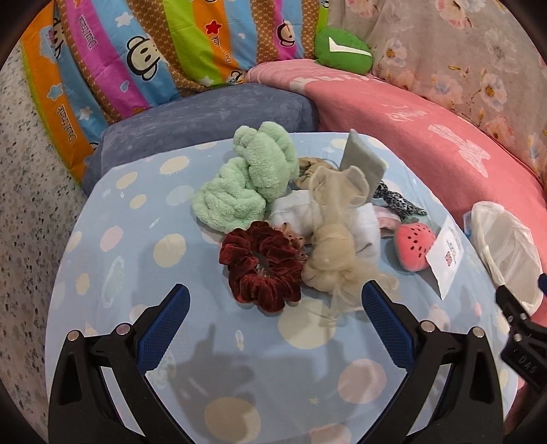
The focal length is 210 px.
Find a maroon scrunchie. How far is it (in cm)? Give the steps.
Position in the image: (268, 287)
Edge pixels: (228, 282), (297, 252)
Size in the image = sqrt((297 - 228)**2 + (282 - 252)**2) = 75 px
Real size ~ 6.6 cm
Distance = focal length * real size / size in the image = 210 * 6.6 / 75 = 18.5 cm
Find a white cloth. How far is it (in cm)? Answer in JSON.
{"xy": [297, 208], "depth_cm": 22.0}
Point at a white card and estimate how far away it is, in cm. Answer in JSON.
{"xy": [445, 256], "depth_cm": 19.1}
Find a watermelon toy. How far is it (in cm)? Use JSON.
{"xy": [414, 239], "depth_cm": 19.2}
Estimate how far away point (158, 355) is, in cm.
6.6
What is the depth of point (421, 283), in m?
0.195
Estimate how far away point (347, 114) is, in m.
0.544
